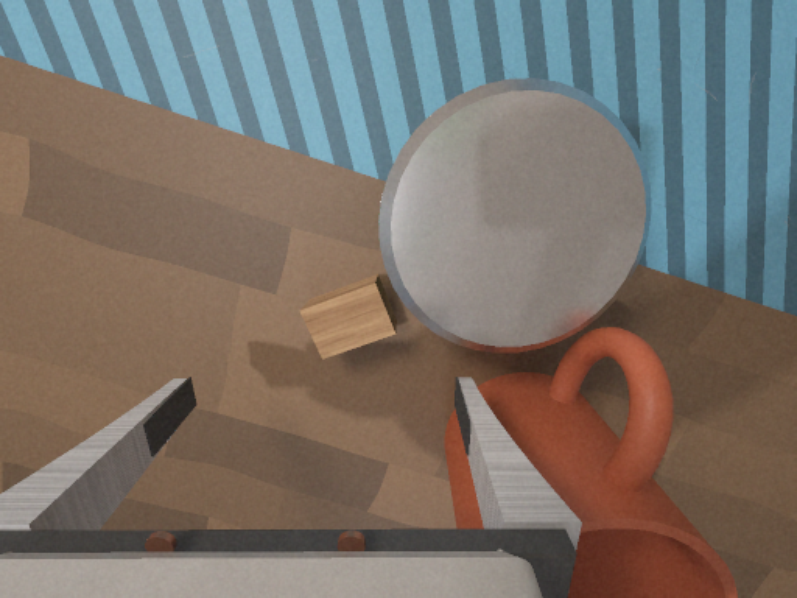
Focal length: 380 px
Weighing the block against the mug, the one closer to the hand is the block.
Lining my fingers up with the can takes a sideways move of 6.1 centimeters to the right.
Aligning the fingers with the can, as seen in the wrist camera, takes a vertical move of 6.0 centimeters up.
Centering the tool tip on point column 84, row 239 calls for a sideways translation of 10.2 centimeters to the left.
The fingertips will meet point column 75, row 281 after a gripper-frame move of 11.0 centimeters to the left, 2.8 centimeters up and 3.9 centimeters forward.
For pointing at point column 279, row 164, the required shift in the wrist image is up.
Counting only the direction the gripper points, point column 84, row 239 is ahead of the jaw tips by 4.0 centimeters.
